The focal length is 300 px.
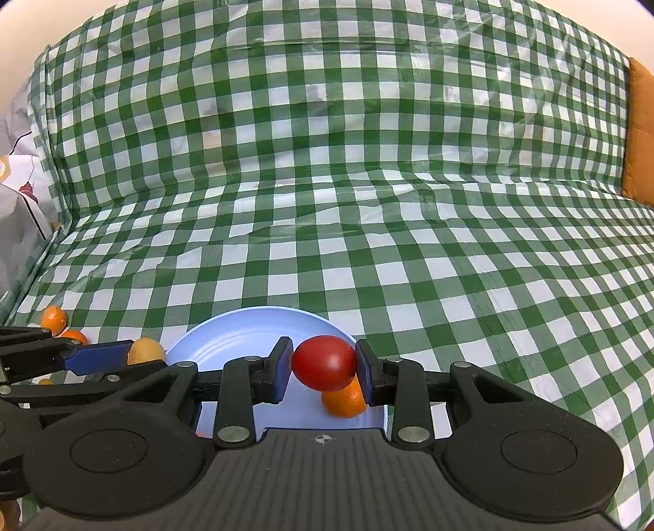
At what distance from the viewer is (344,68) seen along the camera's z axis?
0.430 meters

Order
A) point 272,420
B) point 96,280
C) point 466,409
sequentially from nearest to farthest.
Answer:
point 466,409 → point 272,420 → point 96,280

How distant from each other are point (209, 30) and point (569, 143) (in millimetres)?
772

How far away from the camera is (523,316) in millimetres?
291

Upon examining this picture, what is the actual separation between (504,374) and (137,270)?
456 millimetres

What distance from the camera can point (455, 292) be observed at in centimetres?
32.5

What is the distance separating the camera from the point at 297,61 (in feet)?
1.369

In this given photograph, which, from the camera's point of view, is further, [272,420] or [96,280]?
[96,280]

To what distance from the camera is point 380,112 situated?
0.470 meters

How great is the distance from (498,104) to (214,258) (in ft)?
1.874

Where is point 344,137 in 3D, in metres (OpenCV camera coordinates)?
(0.034, -0.237, 0.494)

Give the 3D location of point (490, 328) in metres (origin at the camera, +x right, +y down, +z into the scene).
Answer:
(0.176, 0.058, 0.287)

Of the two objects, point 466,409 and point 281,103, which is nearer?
point 466,409

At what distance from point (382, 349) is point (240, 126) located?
0.421 metres

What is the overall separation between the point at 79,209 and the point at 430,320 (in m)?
0.675

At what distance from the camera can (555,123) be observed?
18.20 inches

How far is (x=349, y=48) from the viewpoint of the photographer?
411 mm

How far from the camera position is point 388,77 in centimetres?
43.7

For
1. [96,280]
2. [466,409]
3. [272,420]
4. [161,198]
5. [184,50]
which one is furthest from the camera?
[161,198]

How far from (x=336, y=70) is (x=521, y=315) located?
0.459 metres

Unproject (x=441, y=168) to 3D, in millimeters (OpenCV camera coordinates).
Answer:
(220, -197, 522)

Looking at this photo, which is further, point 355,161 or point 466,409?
point 355,161

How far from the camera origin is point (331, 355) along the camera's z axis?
12.9cm
